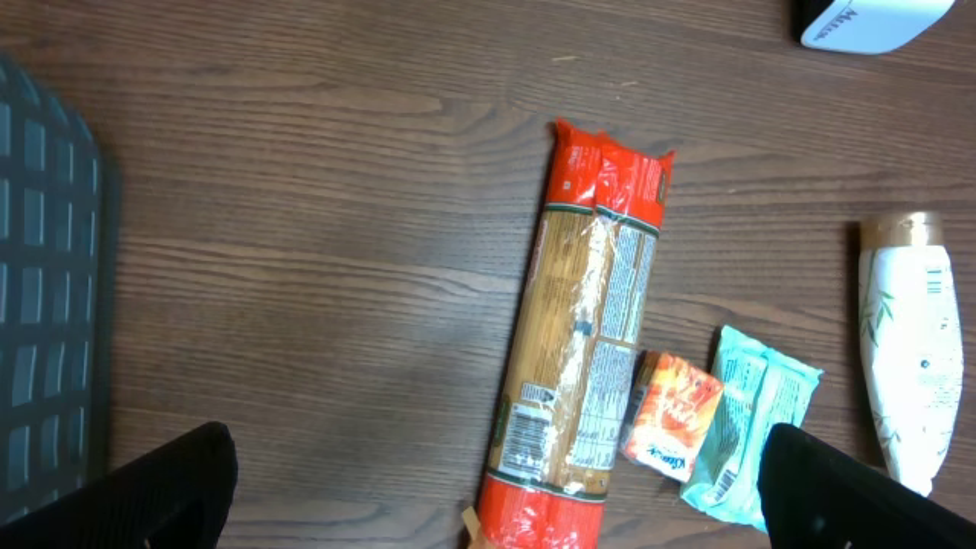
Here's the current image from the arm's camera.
### Where is the packet left-right relative to the gripper fingers, and how far?
right by 0.063 m

### Determine which is closer to the fingertips between the basket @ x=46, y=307 and the barcode.
the barcode

### Would a 0.08 m advance of the TCP along its approach vector fall short of the packet? Yes or no?
yes

